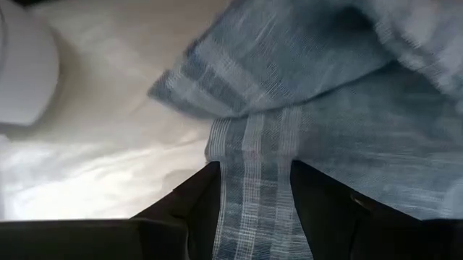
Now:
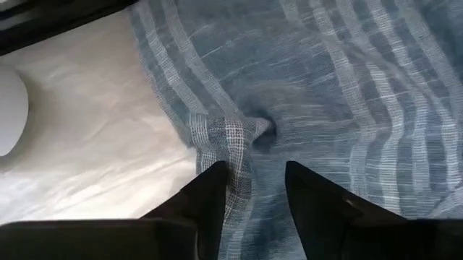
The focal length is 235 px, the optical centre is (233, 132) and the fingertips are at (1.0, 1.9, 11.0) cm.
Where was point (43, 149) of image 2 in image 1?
[68, 121]
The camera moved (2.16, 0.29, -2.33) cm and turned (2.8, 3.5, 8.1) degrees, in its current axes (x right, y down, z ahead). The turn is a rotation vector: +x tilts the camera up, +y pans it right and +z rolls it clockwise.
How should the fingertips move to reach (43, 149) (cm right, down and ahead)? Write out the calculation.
In image 1: (68, 121)
Lens distortion: small
Corrected for the turn = (68, 121) rotated by (-2.8, -3.5, -8.1) degrees = (46, 158)
Shift in y = 158 − 149 = 9 px, too small to triangulate
Depth ≈ 14.9 cm
Right of the camera ≈ -12.3 cm
Down from the camera ≈ 1.1 cm
Offset = (right, down, depth) − fingertips = (-12.3, 1.1, 14.9) − (1.0, 1.9, 11.0) = (-13.3, -0.8, 3.9) cm
Would the fingertips close on that exact spot? no
